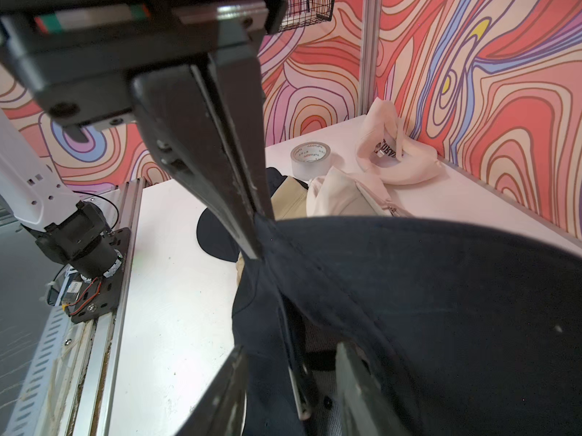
**Question:** Do you think the point at (489,193) or the point at (121,141) is closer to the camera?
**Answer:** the point at (489,193)

**Question:** need distance the point at (539,78) to the point at (121,141)
**Answer:** 0.892 m

**Question:** What's the range from the camera to the point at (394,38)?
**Answer:** 0.649 m

**Question:** So how far is the point at (394,38) from the point at (489,193)?
**Answer:** 0.450 m

